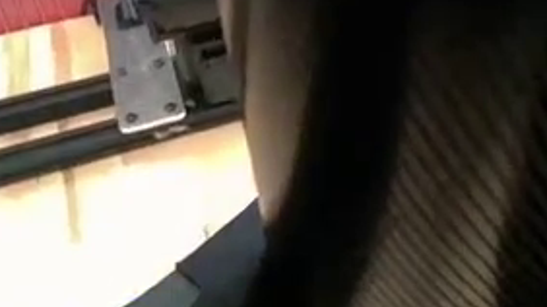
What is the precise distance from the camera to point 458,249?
0.061 meters

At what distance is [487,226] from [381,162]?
0.042ft

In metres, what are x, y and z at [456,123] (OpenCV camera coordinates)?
(0.015, -0.002, 0.051)

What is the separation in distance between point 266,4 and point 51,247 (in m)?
0.435

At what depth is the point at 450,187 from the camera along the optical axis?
5.6 centimetres

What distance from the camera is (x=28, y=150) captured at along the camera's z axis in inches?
19.62

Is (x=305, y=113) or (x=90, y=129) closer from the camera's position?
(x=305, y=113)

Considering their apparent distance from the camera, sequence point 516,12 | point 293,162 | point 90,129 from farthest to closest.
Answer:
point 90,129 > point 293,162 > point 516,12

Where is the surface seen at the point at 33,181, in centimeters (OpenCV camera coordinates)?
(-17.7, 2.0, 49.4)

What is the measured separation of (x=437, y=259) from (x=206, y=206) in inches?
16.06

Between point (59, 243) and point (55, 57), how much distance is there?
194 mm

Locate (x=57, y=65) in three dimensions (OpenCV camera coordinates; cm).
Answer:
(-18.7, -7.8, 56.7)

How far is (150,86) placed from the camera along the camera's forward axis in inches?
18.81

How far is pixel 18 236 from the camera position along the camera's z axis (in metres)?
0.462

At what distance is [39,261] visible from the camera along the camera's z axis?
0.447 m

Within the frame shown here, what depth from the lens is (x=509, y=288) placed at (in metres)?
0.067

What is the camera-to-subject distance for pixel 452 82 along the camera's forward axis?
0.157 ft

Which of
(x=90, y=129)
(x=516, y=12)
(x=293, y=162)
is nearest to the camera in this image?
(x=516, y=12)

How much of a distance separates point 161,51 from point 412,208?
449mm

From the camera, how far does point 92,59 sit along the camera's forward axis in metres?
0.569

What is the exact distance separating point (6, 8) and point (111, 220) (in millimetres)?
733

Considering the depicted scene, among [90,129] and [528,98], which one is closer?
[528,98]

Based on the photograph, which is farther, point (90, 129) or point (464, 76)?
point (90, 129)
